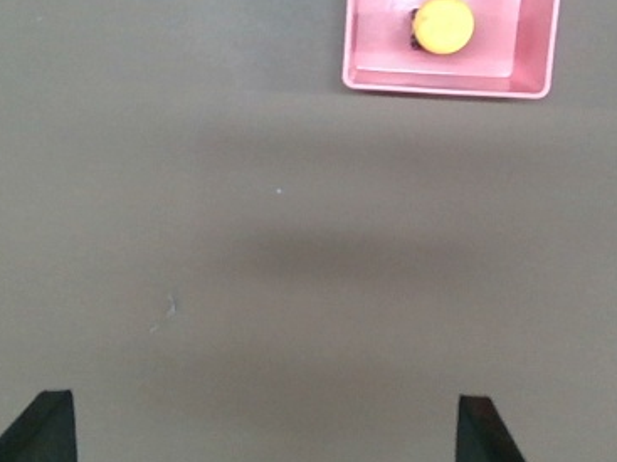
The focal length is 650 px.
Can you tell me whether the spot at (x=258, y=237) or the box at (x=542, y=21) is closer to the camera? Reply in plain English.
Answer:
Of the two, the spot at (x=258, y=237) and the box at (x=542, y=21), the one nearest the camera is the box at (x=542, y=21).
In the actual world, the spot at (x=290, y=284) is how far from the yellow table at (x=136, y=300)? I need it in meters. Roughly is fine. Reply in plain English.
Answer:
There isn't a yellow table in this view.
